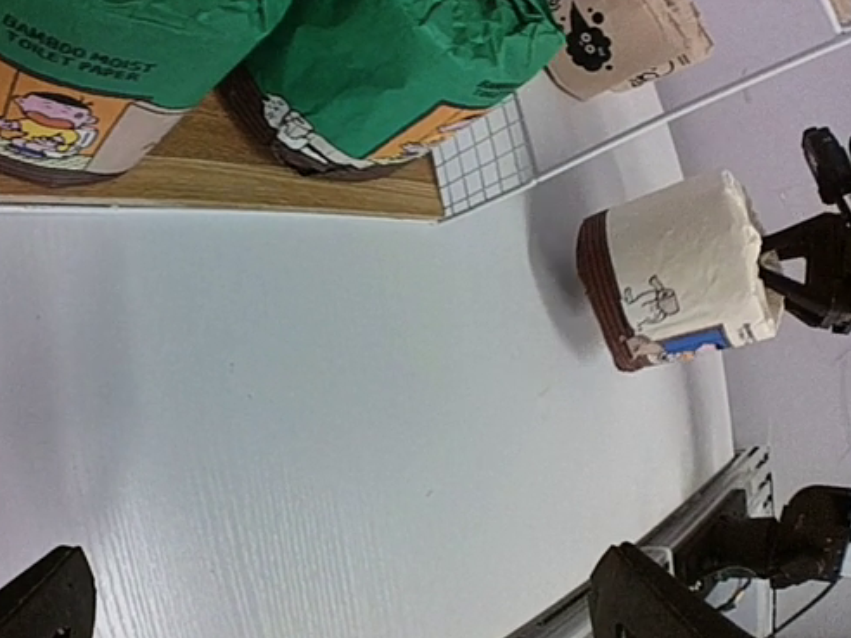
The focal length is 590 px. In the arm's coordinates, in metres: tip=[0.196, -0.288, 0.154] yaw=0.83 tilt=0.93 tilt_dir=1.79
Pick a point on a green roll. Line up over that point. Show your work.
Green roll: at (102, 0)
Going straight down, the gripper lands at: (109, 503)
Offset right in the picture ~ -0.049 m
Offset up in the picture ~ 0.122 m
Picture right, in the arm's axes = (cos(yaw), sin(yaw)) = (cos(0.83), sin(0.83)) = (0.675, 0.738)
Picture up, in the arm's axes = (-sin(yaw), cos(yaw)) = (-0.738, 0.675)
Move = offset right * picture right + offset up * picture up = -0.049 * (0.675, 0.738) + 0.122 * (-0.738, 0.675) = (-0.123, 0.046) m
Goal = tip + move = (0.196, -0.288) + (-0.123, 0.046) = (0.073, -0.242) m
Length of the move = sqrt((-0.123)**2 + 0.046**2) = 0.131 m
Lined up already (within 0.02 m)? 0.131 >= 0.02, so no
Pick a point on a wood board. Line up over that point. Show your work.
Wood board: at (210, 166)
Going straight down, the gripper lands at: (109, 503)
Offset right in the picture ~ 0.031 m
Offset up in the picture ~ 0.147 m
Picture right, in the arm's axes = (cos(yaw), sin(yaw)) = (cos(0.83), sin(0.83)) = (0.675, 0.738)
Picture up, in the arm's axes = (-sin(yaw), cos(yaw)) = (-0.738, 0.675)
Move = offset right * picture right + offset up * picture up = 0.031 * (0.675, 0.738) + 0.147 * (-0.738, 0.675) = (-0.088, 0.122) m
Goal = tip + move = (0.196, -0.288) + (-0.088, 0.122) = (0.108, -0.166) m
Length of the move = sqrt((-0.088)**2 + 0.122**2) = 0.150 m
Lined up already (within 0.02 m)? 0.150 >= 0.02, so no
